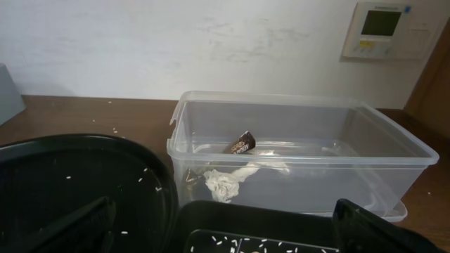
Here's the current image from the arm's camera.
Question: Which is closer to the gripper's fingertips, the snack wrapper near x=241, y=143 or the white tissue near x=225, y=184?
Answer: the white tissue

